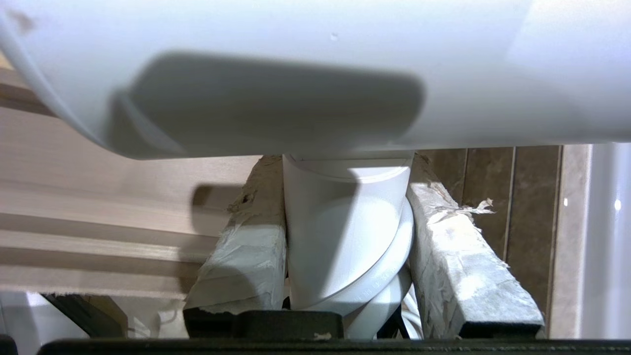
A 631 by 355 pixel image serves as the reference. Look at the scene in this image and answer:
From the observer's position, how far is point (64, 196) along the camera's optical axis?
441mm

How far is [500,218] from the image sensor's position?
15.81 inches

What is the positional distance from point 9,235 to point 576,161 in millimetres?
680

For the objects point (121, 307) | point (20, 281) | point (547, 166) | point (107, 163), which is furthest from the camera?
point (121, 307)

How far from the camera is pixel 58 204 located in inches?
17.31

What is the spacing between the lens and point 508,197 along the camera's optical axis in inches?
15.60

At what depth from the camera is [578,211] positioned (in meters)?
0.353

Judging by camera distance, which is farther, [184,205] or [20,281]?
[184,205]

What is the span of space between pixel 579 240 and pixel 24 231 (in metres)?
0.666

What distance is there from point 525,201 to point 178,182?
0.484 metres

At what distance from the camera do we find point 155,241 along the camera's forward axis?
44.7 centimetres

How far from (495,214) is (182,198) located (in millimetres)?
454

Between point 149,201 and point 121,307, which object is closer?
point 149,201

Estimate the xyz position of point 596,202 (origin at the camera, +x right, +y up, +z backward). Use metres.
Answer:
(0.313, -0.025, -0.350)

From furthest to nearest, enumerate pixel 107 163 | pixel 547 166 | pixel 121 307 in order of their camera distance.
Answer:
pixel 121 307, pixel 107 163, pixel 547 166

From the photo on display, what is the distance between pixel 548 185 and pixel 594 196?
5.2cm

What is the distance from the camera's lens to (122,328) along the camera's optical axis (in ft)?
2.227

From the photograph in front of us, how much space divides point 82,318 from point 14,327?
0.307 feet

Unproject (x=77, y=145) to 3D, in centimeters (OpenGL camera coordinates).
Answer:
(-34.5, 5.1, -44.8)

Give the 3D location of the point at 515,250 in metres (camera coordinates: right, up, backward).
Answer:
(0.237, -0.084, -0.376)

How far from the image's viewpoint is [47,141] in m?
0.435

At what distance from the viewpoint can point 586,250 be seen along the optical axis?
1.134 ft

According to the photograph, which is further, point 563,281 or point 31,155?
point 31,155
